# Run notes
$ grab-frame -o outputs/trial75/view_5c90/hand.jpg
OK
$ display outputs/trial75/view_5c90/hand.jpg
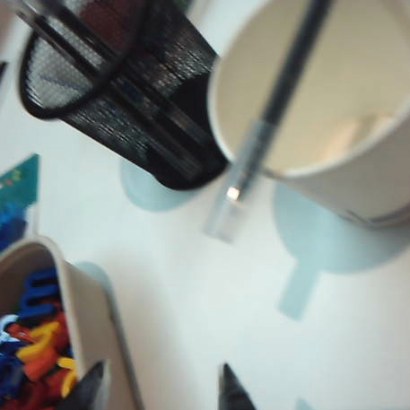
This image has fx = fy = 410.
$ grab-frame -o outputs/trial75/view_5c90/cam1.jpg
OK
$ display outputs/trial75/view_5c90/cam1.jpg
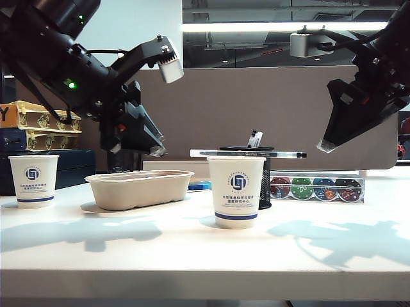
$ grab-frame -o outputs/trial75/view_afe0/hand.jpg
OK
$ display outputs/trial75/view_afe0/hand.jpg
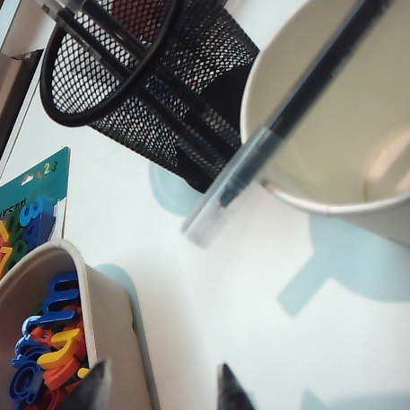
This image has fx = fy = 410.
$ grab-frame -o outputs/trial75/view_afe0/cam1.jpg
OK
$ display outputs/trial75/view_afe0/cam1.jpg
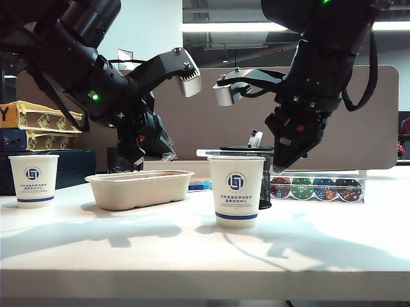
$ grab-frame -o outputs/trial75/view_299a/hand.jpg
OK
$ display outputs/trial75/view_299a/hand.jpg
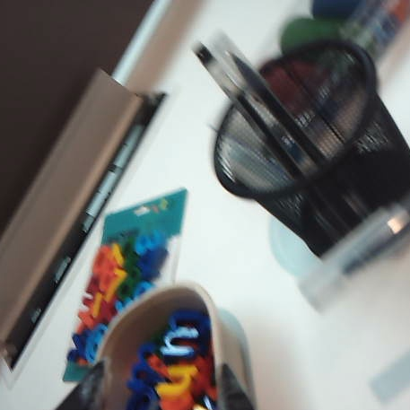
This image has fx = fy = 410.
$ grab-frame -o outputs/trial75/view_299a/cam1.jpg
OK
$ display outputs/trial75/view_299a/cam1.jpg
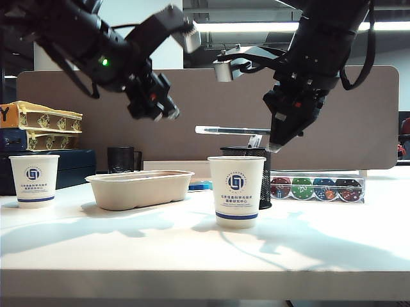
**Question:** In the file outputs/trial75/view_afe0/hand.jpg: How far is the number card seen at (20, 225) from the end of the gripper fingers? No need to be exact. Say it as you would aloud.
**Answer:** Eleven inches.

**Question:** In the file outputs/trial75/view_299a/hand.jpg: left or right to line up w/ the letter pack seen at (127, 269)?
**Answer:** Left.

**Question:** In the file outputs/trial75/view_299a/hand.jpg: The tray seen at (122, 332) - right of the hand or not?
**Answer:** No.

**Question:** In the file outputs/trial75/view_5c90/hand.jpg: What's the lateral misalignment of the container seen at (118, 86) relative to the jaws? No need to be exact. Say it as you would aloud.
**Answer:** Left by one inch.

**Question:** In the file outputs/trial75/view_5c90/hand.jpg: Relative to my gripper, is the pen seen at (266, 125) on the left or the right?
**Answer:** Right.

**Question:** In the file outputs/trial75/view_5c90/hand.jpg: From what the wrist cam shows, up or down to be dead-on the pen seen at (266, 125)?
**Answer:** Up.

